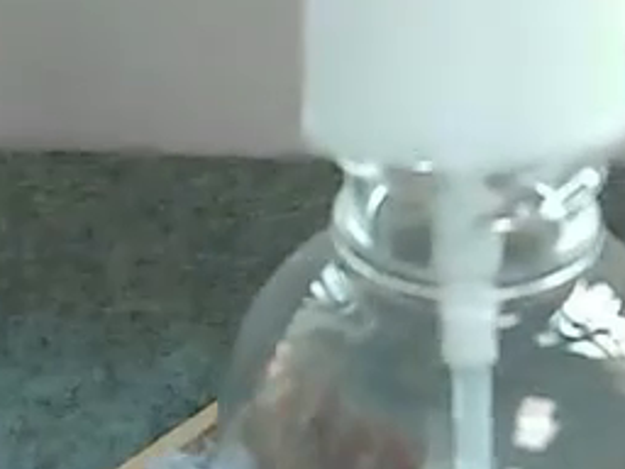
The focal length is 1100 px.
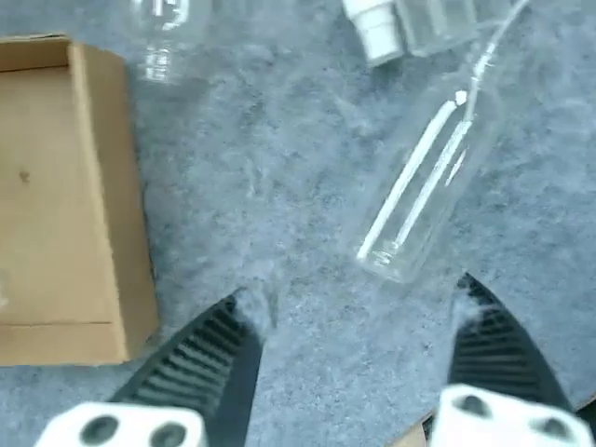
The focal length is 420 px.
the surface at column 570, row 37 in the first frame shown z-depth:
7.9 centimeters
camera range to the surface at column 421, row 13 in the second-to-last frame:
7.8 centimeters
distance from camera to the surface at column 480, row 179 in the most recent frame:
21.2 centimeters
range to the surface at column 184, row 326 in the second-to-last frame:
35.9 centimeters
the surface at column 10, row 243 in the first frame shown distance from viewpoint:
40.0 centimeters
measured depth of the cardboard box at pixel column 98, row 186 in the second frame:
20.7 centimeters
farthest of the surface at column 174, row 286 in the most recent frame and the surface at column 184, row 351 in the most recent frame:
The surface at column 174, row 286 in the most recent frame
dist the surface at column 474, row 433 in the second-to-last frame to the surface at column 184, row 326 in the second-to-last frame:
27.0 centimeters
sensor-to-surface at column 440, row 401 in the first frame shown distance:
9.6 centimeters
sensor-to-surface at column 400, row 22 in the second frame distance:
20.3 centimeters
